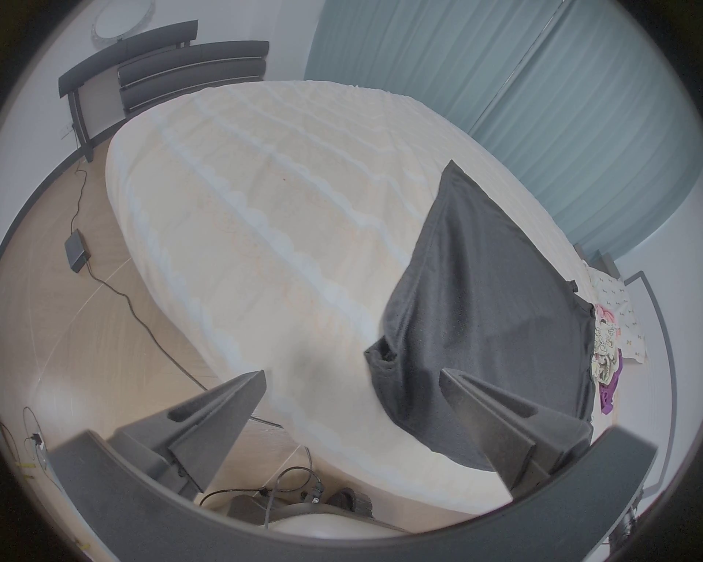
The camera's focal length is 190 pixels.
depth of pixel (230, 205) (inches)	5
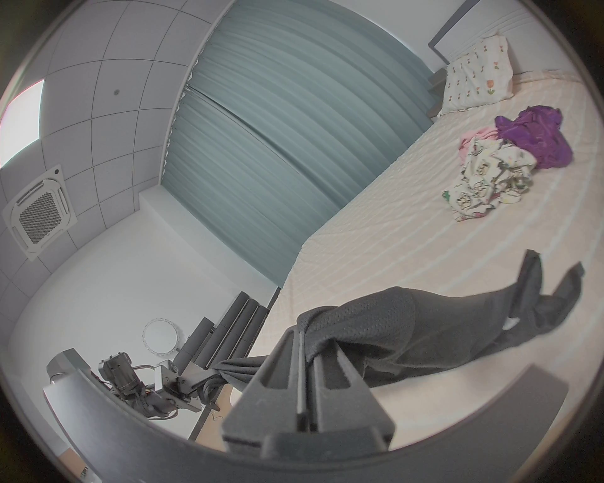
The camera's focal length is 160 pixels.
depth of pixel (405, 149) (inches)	48
